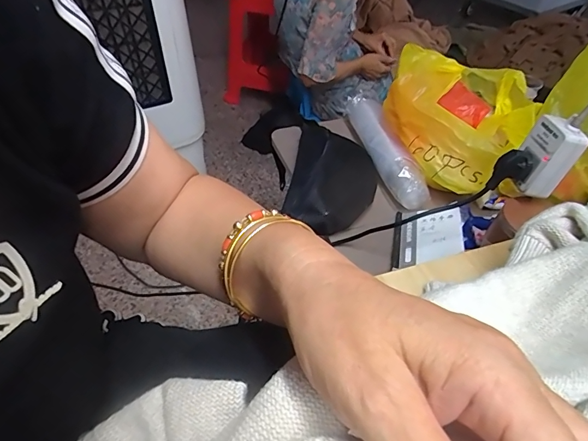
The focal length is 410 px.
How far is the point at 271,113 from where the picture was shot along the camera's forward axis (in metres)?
1.804

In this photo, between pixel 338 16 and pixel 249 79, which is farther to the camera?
pixel 249 79

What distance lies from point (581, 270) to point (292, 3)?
1.111 metres

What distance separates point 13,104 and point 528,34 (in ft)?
8.376

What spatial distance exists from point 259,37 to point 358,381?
2.009 meters

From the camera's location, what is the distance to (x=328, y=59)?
113.1 cm

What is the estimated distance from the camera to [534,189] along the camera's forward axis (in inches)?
18.62

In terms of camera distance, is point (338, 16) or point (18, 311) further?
point (338, 16)

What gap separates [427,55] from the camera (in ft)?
2.275

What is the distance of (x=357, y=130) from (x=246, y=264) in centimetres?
64.8

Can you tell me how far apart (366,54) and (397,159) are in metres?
0.758

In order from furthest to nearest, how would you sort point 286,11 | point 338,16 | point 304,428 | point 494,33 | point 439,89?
point 494,33 → point 286,11 → point 338,16 → point 439,89 → point 304,428

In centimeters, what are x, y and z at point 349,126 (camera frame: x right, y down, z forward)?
(11.6, -19.5, 83.8)

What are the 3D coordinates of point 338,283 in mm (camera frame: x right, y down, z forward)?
(17, 24, 155)

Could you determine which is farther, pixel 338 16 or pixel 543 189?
pixel 338 16

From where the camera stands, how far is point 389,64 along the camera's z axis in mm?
1300

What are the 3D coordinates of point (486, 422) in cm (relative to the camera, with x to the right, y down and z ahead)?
(5.7, 5.9, 11.6)

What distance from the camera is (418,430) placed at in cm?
11.9

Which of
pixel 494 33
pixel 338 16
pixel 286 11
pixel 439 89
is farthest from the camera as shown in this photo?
pixel 494 33

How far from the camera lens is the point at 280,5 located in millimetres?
1209

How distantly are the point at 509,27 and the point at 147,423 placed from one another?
276.6 centimetres

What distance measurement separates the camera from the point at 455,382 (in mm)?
120

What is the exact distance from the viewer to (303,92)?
4.506 feet
